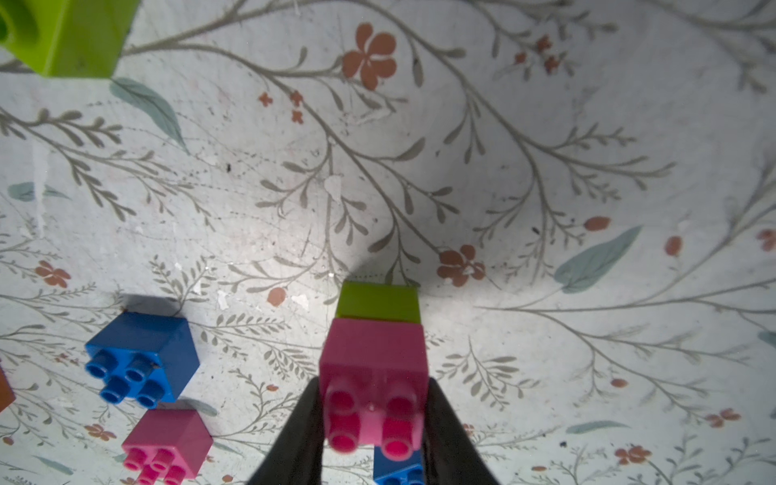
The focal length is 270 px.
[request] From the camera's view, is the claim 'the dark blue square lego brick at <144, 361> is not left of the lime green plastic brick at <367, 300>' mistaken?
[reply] Yes
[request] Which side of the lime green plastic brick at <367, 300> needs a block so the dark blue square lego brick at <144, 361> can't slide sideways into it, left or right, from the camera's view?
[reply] Left
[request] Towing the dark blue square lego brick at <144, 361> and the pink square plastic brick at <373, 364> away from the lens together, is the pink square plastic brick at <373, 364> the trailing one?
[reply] Yes
